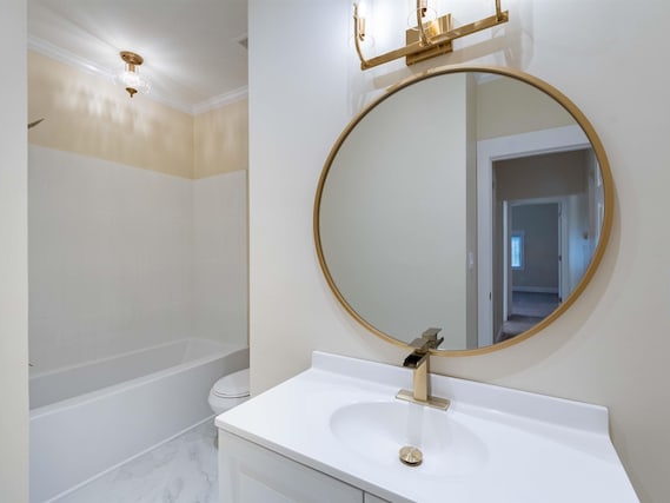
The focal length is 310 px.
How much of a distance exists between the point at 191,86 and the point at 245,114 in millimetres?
469

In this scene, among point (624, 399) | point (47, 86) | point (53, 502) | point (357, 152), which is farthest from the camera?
point (47, 86)

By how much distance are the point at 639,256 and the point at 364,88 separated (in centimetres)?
93

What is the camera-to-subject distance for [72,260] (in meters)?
2.25

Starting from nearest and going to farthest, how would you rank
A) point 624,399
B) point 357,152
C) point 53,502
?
1. point 624,399
2. point 357,152
3. point 53,502

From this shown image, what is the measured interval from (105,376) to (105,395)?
0.69 m

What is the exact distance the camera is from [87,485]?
1689 millimetres

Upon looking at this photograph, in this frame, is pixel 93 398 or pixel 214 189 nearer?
pixel 93 398

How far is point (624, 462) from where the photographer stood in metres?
0.74

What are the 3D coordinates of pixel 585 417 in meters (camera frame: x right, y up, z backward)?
(0.62, -0.41, -0.76)

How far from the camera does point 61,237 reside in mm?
2203

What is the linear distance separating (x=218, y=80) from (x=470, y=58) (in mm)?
2236

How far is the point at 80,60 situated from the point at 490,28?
8.83ft

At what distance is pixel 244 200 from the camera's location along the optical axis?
8.88 feet

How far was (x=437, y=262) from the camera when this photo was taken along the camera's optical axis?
1.01m

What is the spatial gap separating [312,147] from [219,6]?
118 centimetres

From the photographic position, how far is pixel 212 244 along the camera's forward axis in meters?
2.91

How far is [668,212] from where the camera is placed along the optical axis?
0.70m

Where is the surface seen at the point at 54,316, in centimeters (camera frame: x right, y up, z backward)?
(-190, -44, -217)

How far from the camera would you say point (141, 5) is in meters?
1.71

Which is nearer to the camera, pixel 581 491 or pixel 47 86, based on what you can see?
pixel 581 491

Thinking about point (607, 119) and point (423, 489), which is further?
point (607, 119)

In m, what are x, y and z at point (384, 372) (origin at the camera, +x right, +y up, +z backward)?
(0.17, -0.41, -1.04)
